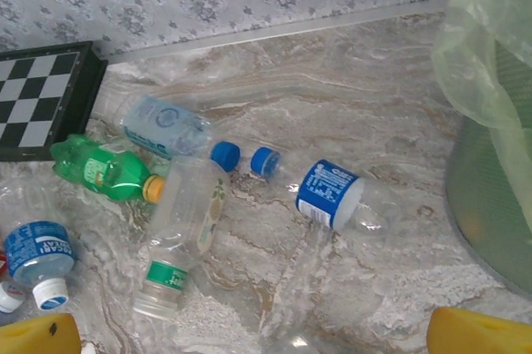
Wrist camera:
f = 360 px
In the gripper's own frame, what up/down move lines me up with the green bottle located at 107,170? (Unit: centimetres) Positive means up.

-7.1

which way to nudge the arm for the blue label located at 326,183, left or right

right

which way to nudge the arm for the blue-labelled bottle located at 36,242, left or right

left

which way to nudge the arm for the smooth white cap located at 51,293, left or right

left

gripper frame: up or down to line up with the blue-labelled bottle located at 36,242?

down

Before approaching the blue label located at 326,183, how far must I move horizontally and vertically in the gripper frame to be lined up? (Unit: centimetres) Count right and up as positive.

(6.9, -5.7)

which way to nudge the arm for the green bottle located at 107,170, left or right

left

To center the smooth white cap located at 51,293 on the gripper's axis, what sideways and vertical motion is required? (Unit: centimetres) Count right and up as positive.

(-20.5, -17.7)

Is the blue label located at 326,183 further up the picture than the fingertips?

yes

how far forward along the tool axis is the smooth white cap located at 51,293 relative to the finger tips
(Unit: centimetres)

21.7

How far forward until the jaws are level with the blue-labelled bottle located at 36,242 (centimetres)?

24.9

